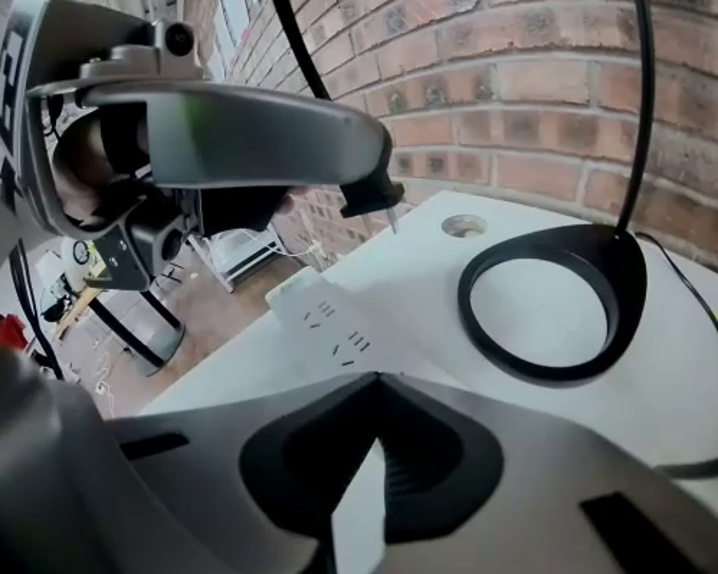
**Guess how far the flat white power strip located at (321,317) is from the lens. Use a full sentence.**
Seen from the camera, the flat white power strip located at (321,317) lies at a depth of 16.6 cm.

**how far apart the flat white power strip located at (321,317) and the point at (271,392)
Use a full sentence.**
The distance separating the flat white power strip located at (321,317) and the point at (271,392) is roughly 7.4 cm.

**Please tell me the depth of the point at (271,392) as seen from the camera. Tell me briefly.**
The point at (271,392) is at a depth of 16.4 cm.

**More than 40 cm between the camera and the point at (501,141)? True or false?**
False

